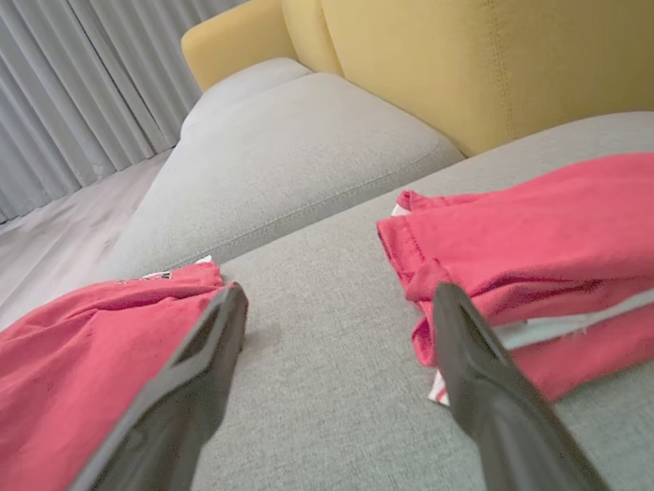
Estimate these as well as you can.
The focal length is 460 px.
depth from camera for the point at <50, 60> Roughly 321.7 centimetres
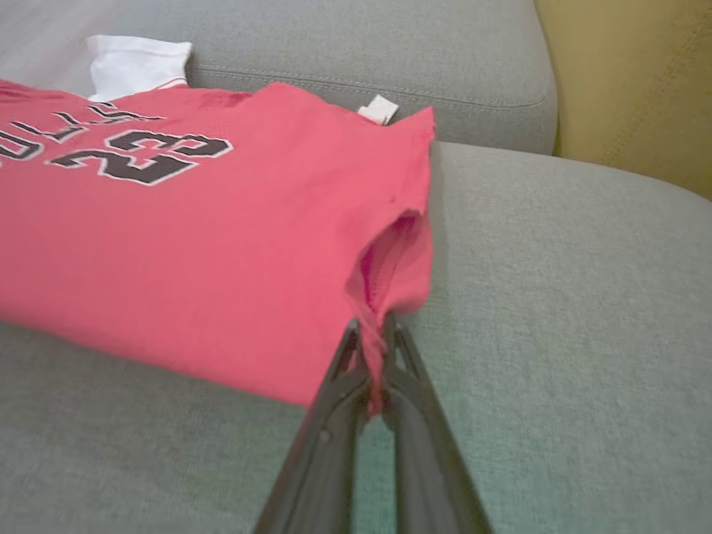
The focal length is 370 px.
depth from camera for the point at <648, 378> Roughly 17.7 centimetres
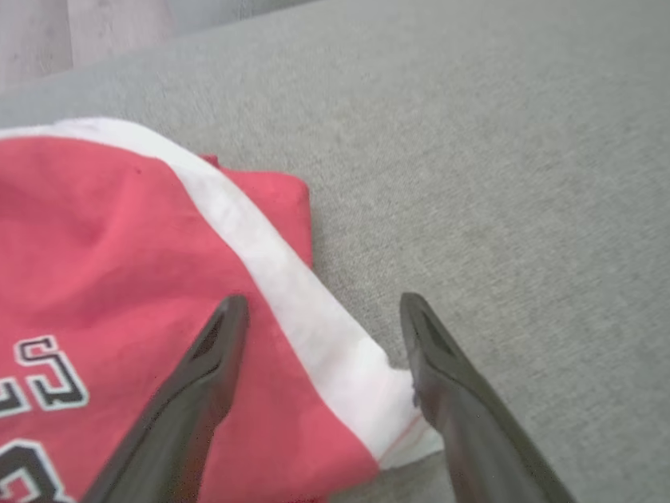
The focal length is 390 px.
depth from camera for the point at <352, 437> Roughly 9.3 centimetres
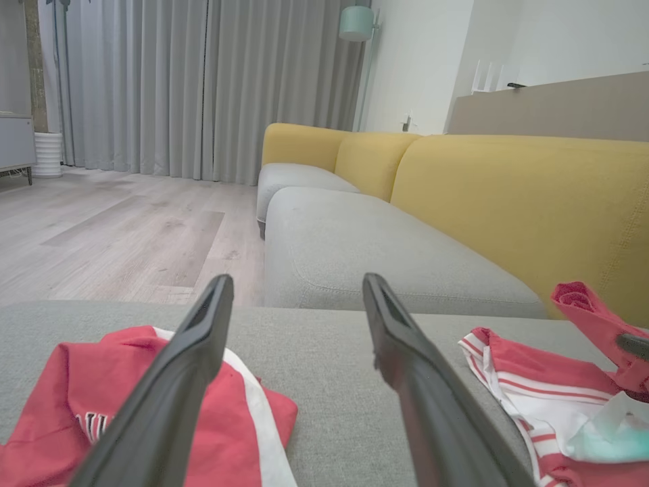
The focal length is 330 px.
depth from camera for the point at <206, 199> Roughly 259.8 centimetres
